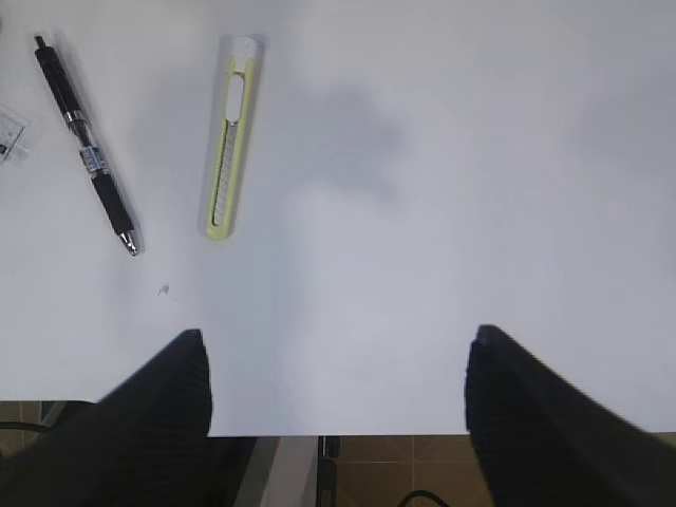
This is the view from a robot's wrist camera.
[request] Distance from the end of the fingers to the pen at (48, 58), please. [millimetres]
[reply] ~295 millimeters.
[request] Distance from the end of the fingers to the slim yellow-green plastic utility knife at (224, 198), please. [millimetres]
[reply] ~225 millimeters.
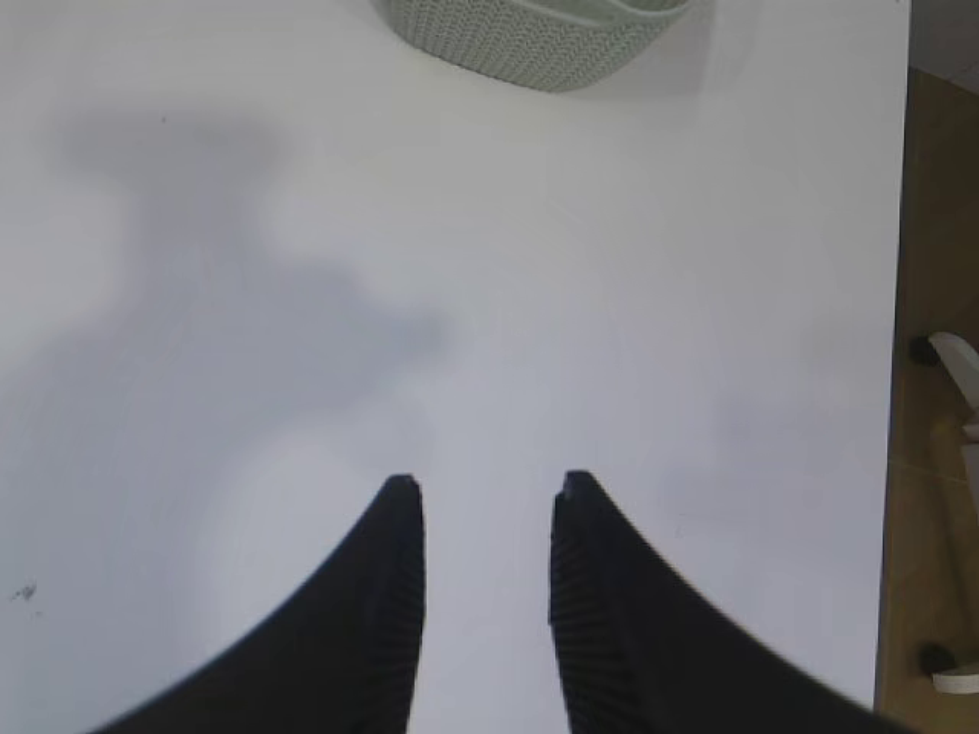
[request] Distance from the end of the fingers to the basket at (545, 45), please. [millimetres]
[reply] ~274 millimeters.
